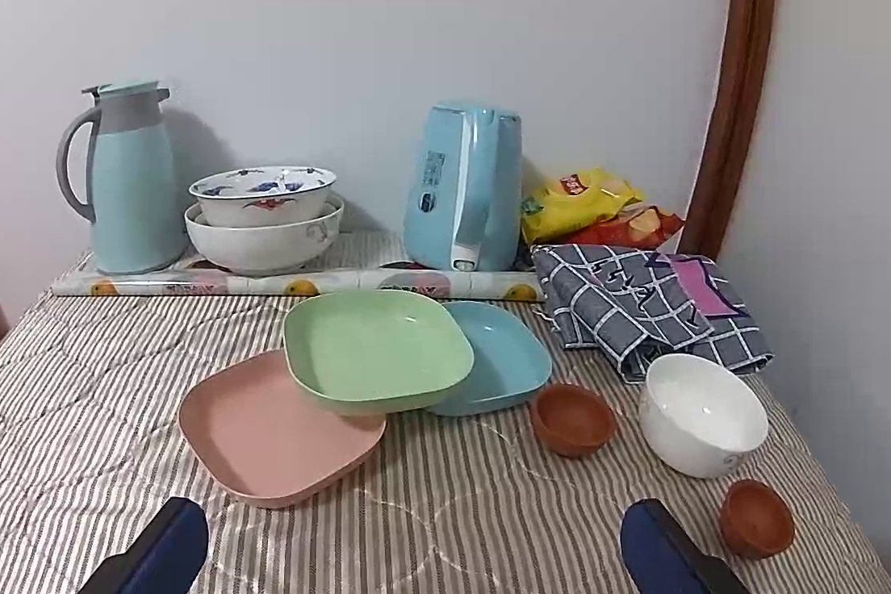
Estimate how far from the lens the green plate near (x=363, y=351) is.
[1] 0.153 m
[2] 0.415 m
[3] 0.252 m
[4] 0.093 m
2
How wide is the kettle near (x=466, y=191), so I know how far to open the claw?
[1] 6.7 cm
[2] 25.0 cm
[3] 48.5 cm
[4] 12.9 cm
4
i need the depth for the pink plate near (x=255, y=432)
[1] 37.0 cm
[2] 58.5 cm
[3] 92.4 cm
1
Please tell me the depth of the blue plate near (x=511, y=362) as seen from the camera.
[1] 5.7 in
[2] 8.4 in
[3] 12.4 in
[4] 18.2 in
4
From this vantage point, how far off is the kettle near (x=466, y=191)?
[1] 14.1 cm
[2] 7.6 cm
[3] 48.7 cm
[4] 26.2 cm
3
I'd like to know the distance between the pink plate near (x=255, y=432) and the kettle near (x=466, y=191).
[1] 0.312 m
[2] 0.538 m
1
